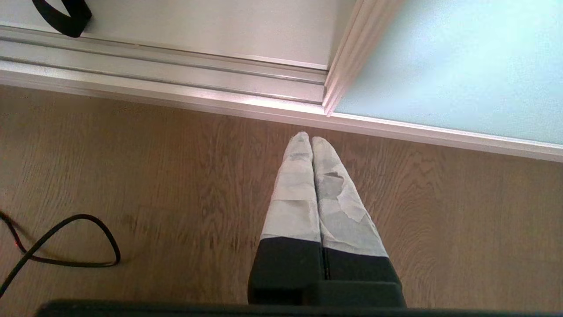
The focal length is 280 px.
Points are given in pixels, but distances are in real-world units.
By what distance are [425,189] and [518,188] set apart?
211 millimetres

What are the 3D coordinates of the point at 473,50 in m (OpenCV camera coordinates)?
(0.208, -0.123, 0.308)

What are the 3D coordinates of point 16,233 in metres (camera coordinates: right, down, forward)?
(-0.546, 0.143, 0.562)

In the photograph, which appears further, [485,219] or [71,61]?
[485,219]

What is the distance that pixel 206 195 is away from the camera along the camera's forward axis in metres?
0.584

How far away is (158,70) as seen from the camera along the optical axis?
0.546 meters

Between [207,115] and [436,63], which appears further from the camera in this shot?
[207,115]

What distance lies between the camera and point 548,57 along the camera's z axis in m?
0.307

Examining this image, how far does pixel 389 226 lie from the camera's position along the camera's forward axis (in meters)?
0.593

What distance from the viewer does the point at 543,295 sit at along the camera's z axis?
0.584 metres

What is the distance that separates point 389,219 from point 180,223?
1.429 ft

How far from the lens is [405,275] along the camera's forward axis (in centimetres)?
57.9

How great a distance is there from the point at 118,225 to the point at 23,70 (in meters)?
0.355

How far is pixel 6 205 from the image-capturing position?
0.569 m

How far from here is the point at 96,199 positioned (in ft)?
1.889

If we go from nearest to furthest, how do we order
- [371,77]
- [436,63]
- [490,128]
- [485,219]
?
[436,63] → [371,77] → [490,128] → [485,219]

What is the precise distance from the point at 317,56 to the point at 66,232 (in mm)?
620

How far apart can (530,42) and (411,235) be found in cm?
41.4

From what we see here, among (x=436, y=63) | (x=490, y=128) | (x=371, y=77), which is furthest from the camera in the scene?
(x=490, y=128)

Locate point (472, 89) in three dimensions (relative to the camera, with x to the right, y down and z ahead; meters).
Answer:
(0.262, -0.102, 0.392)

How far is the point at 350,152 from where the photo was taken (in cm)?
61.0

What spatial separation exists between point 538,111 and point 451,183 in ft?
0.710
